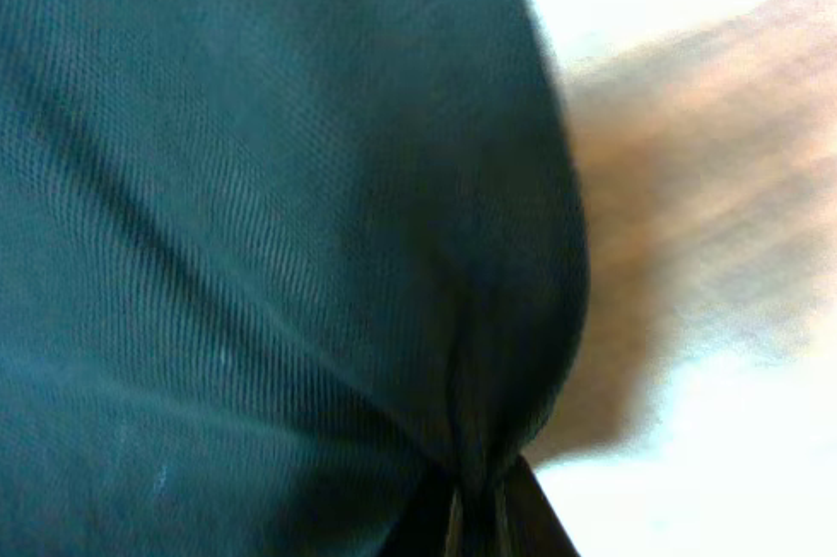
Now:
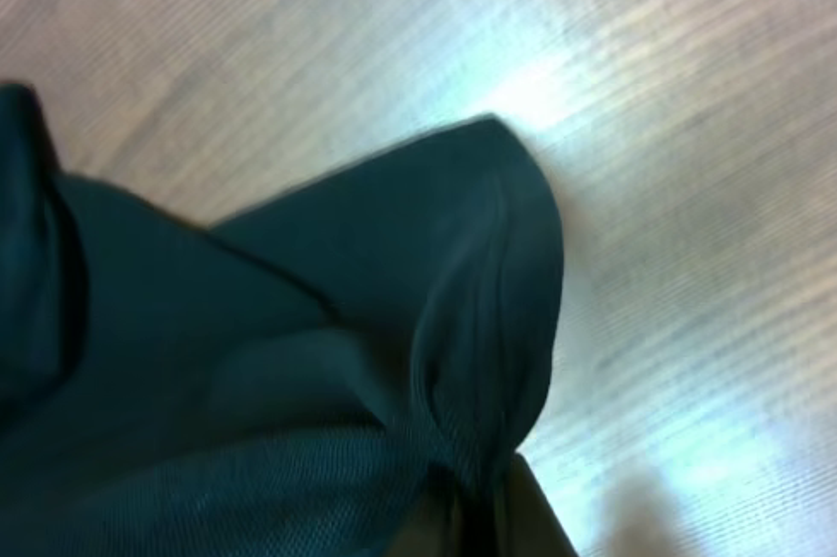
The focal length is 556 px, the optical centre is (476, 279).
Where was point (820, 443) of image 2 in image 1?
out of view
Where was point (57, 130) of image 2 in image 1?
out of view
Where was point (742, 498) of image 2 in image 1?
out of view
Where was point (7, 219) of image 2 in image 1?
out of view
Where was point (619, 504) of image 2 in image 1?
out of view
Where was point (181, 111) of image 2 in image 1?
out of view
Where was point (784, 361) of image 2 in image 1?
out of view
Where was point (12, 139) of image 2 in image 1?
out of view
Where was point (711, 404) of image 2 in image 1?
out of view
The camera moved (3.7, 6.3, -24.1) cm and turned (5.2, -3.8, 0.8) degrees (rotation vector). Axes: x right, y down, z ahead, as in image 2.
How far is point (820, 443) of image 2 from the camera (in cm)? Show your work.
Same point in image 1: out of view, so can't triangulate
Depth ≈ 32.2 cm
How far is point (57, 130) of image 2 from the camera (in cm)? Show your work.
Same point in image 1: out of view, so can't triangulate
Depth ≈ 36.4 cm
